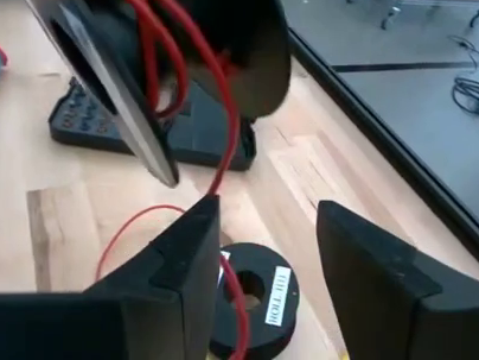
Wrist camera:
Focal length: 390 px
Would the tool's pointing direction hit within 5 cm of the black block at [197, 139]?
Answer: no
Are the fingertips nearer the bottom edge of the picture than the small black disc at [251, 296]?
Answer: no
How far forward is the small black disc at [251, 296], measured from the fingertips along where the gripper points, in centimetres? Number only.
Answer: 10.4
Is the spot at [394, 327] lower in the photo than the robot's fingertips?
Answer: yes
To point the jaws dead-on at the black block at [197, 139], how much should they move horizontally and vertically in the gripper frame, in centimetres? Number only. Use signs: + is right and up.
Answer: [-4.8, -6.8]
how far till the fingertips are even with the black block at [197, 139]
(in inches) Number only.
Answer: 10.1
